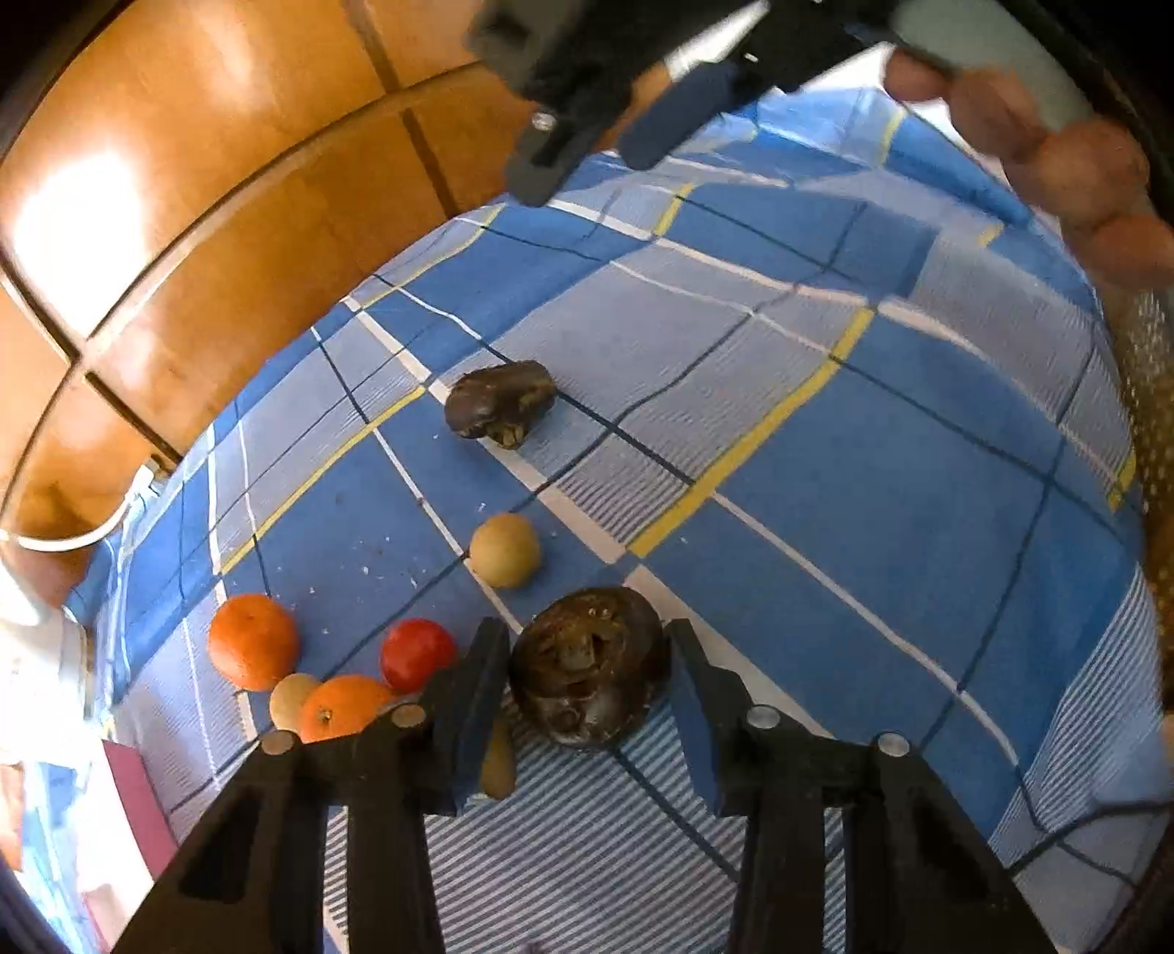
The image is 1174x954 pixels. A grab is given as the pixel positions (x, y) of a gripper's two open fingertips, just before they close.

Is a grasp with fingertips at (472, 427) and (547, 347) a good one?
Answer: No

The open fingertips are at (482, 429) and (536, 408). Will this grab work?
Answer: No

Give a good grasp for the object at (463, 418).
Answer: [[437, 448], [586, 390]]

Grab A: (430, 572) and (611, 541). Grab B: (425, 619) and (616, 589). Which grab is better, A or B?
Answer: A

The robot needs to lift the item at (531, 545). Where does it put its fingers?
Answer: [[461, 604], [563, 512]]

